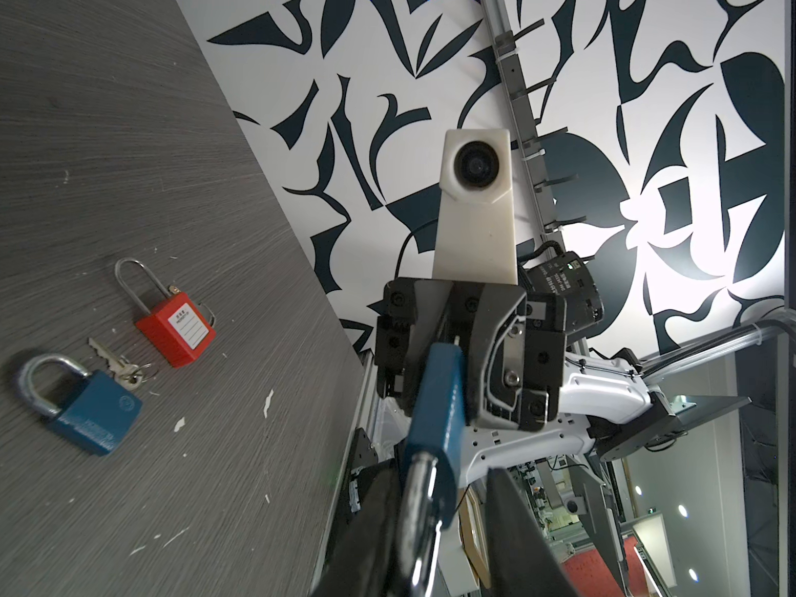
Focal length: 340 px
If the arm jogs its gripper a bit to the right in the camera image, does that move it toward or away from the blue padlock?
away from
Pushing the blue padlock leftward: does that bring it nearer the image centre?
no
